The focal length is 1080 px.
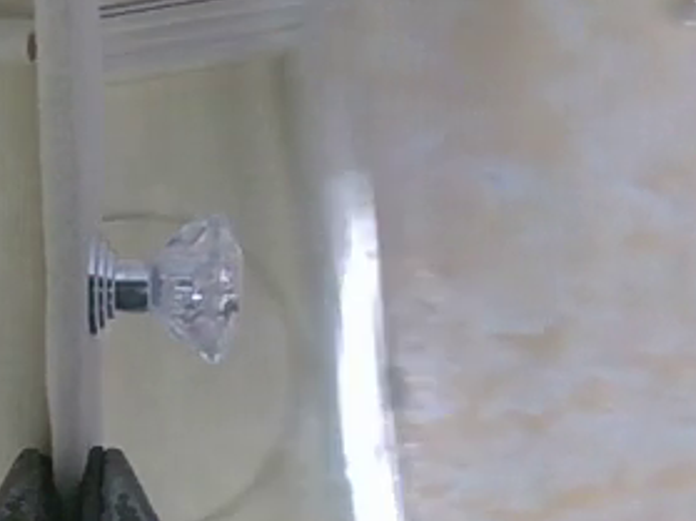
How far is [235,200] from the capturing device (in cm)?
36.8

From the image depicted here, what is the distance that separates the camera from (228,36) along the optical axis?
0.365 m

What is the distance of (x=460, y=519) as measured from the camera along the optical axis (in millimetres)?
387

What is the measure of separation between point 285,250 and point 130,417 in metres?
0.078

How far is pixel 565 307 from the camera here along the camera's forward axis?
39.0 centimetres

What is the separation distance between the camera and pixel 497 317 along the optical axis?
0.386 meters

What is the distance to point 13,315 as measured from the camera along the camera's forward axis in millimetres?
174

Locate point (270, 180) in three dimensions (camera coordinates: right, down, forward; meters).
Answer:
(-0.027, -0.027, 0.370)

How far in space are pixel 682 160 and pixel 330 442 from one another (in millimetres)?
150

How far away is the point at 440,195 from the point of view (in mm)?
380

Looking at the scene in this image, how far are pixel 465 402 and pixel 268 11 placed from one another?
0.149 meters

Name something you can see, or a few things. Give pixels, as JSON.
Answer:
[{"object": "thin silver wire hoop", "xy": [255, 464]}, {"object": "crystal knob", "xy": [183, 285]}]

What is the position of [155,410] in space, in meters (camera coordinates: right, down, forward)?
(-0.066, 0.052, 0.367)

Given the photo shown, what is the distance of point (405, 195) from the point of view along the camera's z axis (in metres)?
0.378

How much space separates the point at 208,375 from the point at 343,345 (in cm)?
4.7
